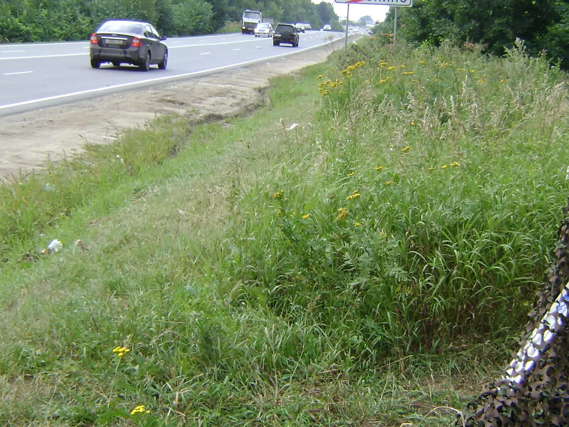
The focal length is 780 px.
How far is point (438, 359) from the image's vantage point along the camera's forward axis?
4150mm

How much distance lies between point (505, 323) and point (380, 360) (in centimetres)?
76

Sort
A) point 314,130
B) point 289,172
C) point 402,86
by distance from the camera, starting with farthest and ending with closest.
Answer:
point 402,86
point 314,130
point 289,172

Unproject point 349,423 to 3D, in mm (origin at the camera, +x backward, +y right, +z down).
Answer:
(-3613, 309, 990)

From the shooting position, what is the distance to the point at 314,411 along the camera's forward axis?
368cm

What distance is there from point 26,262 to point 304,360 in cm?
334

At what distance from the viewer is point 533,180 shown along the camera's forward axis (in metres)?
4.68

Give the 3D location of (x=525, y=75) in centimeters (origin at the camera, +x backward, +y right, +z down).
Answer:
(-935, 294, -167)

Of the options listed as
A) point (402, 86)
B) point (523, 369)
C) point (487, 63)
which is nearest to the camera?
point (523, 369)

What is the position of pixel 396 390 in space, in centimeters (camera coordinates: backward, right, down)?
(-388, 57, 90)

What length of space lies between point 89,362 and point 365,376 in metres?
1.41

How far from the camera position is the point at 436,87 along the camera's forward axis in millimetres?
8998

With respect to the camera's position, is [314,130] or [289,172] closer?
[289,172]

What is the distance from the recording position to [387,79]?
9.44 m

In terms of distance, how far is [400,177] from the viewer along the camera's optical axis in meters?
4.97

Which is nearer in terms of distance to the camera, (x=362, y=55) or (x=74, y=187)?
(x=74, y=187)

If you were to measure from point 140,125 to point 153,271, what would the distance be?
9.00m

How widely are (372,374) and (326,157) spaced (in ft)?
7.32

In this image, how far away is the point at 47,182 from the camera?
29.5ft

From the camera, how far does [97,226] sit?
23.3ft

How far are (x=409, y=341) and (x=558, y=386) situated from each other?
4.81 feet

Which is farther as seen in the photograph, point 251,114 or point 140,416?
point 251,114

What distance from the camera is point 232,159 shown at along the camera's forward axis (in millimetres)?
8444
